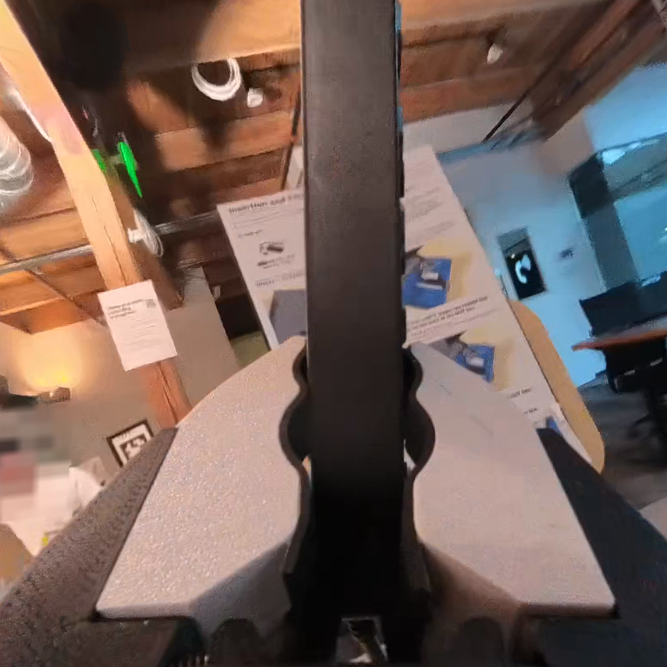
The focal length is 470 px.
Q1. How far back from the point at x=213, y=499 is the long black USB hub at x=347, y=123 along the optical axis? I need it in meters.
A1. 0.028

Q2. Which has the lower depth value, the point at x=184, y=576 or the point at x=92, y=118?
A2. point at x=184, y=576

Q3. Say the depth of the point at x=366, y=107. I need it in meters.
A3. 0.105

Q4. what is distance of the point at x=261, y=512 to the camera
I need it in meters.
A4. 0.074

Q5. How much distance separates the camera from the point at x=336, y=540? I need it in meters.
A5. 0.100

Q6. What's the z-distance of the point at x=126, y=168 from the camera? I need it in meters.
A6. 3.635

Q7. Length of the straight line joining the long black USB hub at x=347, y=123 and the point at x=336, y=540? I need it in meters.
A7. 0.090

